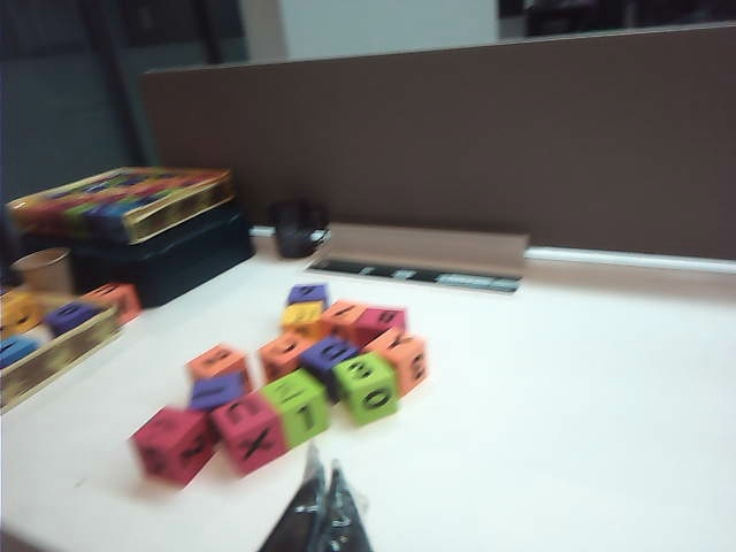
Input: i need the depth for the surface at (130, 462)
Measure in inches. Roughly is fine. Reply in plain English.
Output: The distance from the camera to the surface at (130, 462) is 21 inches.
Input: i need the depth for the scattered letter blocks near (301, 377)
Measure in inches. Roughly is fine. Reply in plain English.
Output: The distance from the camera to the scattered letter blocks near (301, 377) is 22 inches.
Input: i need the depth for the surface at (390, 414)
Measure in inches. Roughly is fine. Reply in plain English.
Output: The distance from the camera to the surface at (390, 414) is 22 inches.
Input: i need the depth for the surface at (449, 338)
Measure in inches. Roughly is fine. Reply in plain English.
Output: The distance from the camera to the surface at (449, 338) is 27 inches.
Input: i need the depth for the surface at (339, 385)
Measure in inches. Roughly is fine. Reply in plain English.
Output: The distance from the camera to the surface at (339, 385) is 22 inches.
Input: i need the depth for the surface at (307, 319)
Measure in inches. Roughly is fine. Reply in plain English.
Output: The distance from the camera to the surface at (307, 319) is 26 inches.
